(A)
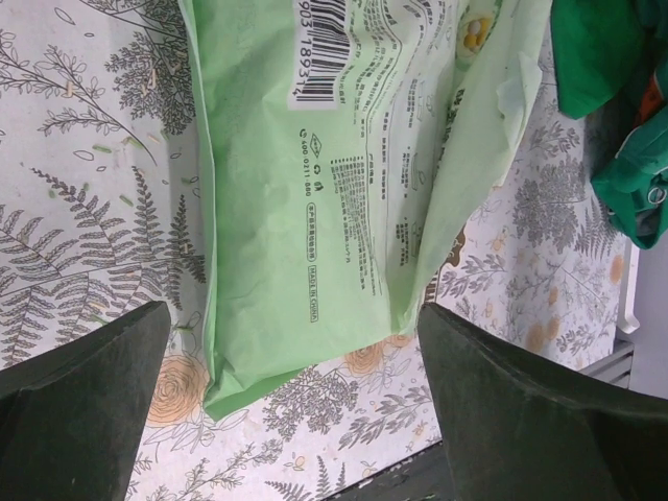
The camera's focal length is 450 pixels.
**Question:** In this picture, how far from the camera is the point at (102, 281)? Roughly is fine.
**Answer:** 208 millimetres.

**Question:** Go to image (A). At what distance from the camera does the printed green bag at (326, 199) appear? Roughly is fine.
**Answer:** 232 millimetres.

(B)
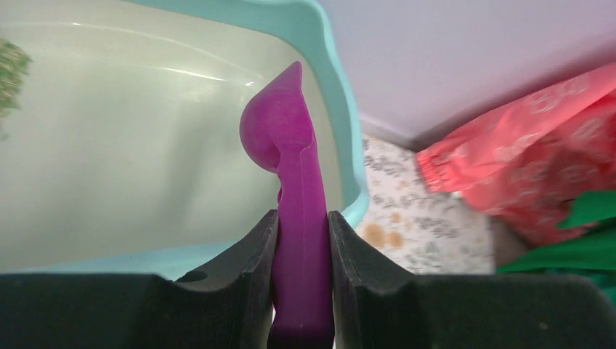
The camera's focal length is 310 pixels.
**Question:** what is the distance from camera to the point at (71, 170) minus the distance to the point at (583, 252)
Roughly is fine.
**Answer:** -136 millimetres.

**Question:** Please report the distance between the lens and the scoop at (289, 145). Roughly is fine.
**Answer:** 159 millimetres.

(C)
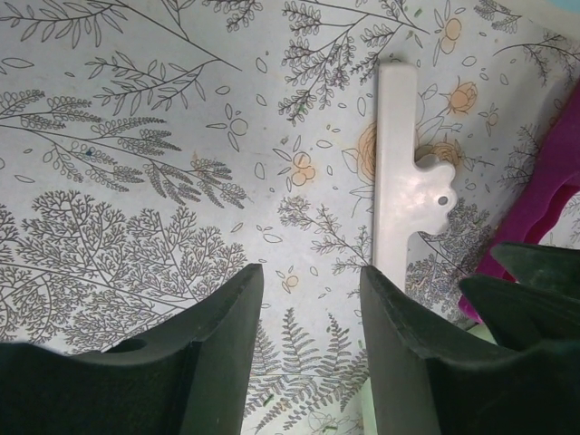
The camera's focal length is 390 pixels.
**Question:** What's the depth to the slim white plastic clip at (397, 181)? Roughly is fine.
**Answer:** 213 millimetres.

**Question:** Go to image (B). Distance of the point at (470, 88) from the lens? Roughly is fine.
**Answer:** 469 millimetres.

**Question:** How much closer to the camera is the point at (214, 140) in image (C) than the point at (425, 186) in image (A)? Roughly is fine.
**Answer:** 111 millimetres.

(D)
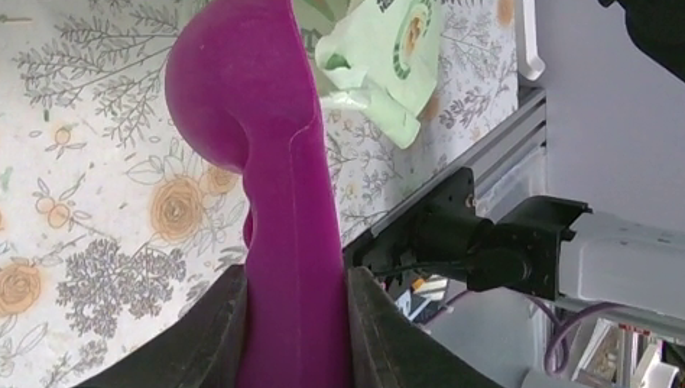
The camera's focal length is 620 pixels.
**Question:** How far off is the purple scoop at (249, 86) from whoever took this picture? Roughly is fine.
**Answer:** 176 millimetres.

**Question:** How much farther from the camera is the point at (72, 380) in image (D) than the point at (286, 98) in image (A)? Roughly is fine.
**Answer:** 136 millimetres.

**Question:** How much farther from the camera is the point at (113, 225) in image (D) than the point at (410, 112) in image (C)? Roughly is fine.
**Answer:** 147 millimetres.

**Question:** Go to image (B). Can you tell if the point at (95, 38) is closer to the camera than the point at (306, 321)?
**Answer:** No.

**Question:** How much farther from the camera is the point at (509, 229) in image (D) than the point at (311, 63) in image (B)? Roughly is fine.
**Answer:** 108 millimetres.

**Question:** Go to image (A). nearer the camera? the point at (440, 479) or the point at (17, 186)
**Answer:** The point at (17, 186).

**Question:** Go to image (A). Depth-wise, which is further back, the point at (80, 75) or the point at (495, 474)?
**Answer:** The point at (80, 75).

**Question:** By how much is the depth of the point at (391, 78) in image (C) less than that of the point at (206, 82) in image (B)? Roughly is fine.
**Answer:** 254 millimetres.

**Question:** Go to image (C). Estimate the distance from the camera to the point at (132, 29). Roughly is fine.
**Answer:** 157 millimetres.

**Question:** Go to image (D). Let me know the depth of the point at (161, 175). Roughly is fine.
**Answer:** 366 millimetres.

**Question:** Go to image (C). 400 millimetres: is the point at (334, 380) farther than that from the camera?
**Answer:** No.

